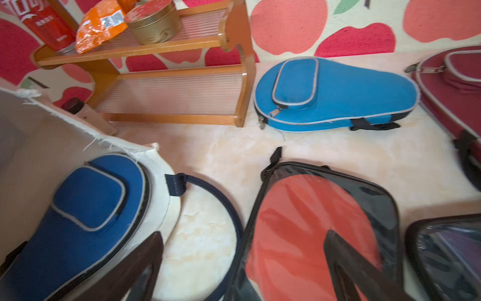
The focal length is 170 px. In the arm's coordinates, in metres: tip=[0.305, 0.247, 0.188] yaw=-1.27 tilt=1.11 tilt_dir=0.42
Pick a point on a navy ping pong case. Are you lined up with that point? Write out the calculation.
Navy ping pong case: pixel (85, 208)
Spot straight below the gripper: (267, 262)
Gap right in the image ≈ -0.312 m
Gap up in the image ≈ 0.074 m
Image right, in the arm's axes = (cos(yaw), sin(yaw)) = (cos(-1.27), sin(-1.27)) = (0.296, -0.955)
Image up, in the arm's axes = (-sin(yaw), cos(yaw)) = (0.955, 0.296)
Move = gap right × image right + gap up × image up = -0.312 × (0.296, -0.955) + 0.074 × (0.955, 0.296) = (-0.022, 0.320) m
New position = tip + move = (0.305, 0.247) + (-0.022, 0.320) = (0.283, 0.567) m
Length of the move = √((-0.022)² + 0.320²) = 0.321 m
Lined up (within 0.02 m)? 0.321 ≥ 0.02, so no
